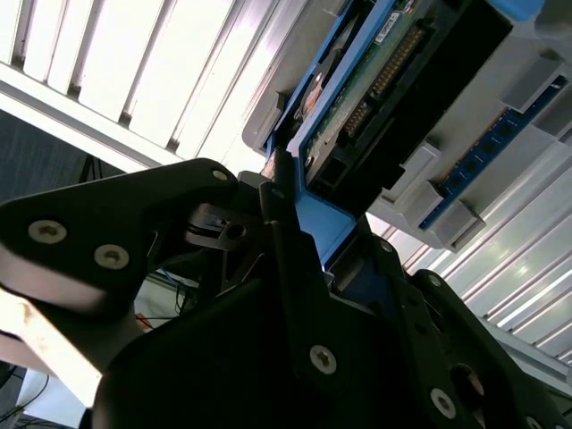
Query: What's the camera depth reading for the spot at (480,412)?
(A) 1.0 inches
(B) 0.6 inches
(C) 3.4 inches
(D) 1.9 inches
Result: C
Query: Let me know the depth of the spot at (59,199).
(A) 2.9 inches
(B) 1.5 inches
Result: A
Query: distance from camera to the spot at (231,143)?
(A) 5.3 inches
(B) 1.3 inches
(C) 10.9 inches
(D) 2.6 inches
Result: C
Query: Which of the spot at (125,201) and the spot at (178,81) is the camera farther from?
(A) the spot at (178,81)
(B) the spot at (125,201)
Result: A
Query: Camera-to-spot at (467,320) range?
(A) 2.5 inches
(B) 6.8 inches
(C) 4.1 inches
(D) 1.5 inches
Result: C
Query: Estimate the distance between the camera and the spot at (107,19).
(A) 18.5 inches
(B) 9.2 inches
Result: B
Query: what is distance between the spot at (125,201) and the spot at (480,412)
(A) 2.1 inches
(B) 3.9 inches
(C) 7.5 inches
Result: B
